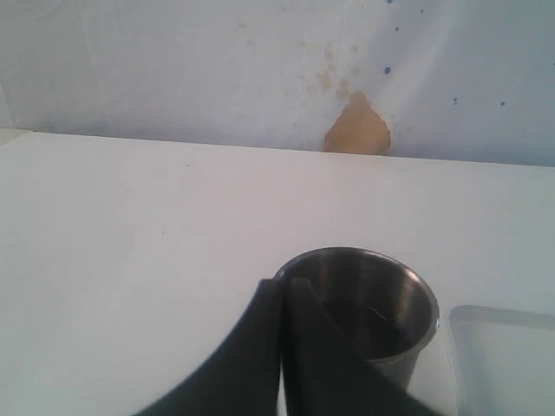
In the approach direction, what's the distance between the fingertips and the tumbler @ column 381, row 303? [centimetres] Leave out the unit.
12.3
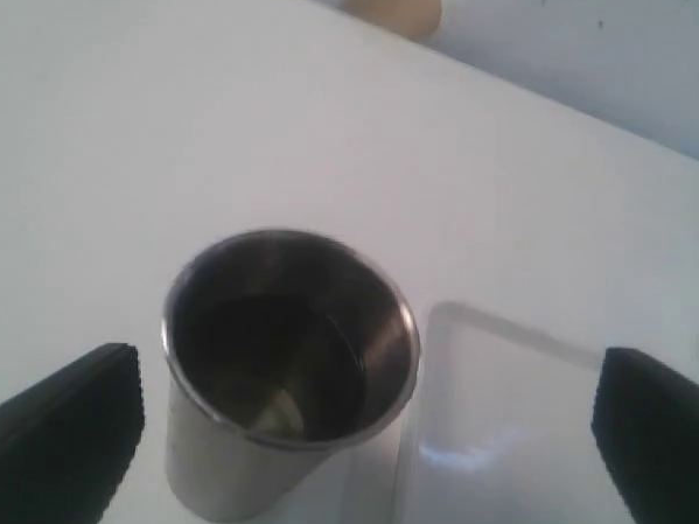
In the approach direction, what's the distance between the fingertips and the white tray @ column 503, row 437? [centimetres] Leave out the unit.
17.1
